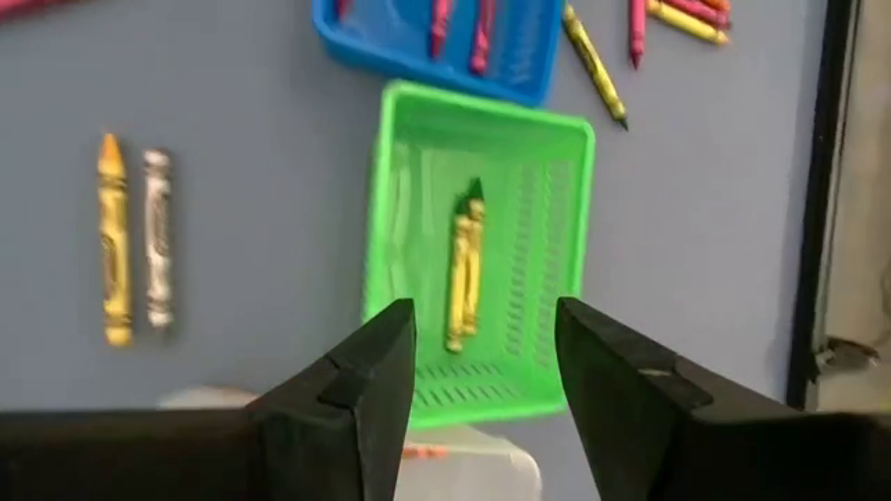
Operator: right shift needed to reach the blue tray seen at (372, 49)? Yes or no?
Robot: No
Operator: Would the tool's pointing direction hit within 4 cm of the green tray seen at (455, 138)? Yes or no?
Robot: Yes
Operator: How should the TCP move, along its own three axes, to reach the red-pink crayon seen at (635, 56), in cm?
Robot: In the end effector's own frame, reaching the red-pink crayon seen at (635, 56) takes a move of 12.1 cm to the right, 7.1 cm up and 23.7 cm forward.
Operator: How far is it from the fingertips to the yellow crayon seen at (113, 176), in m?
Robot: Around 0.179 m, I'd say.
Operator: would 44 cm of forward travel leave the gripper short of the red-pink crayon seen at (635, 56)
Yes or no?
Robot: No
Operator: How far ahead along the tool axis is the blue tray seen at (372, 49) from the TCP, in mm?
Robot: The blue tray seen at (372, 49): 106 mm.
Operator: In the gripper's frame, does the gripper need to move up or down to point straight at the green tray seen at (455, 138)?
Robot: To aim directly at the green tray seen at (455, 138), the end effector must shift, in its own frame, up.
